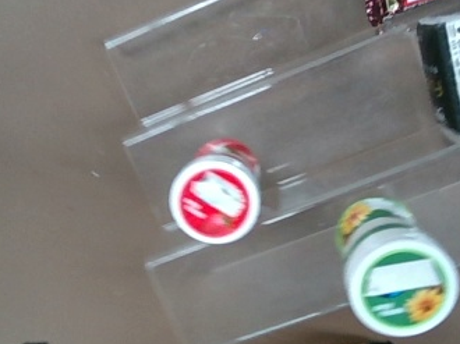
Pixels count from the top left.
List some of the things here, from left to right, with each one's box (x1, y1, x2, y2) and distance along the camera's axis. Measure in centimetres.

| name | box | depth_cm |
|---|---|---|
| white plastic object | [169, 139, 261, 244] | 33.3 |
| white green cylindrical container | [336, 198, 460, 337] | 27.3 |

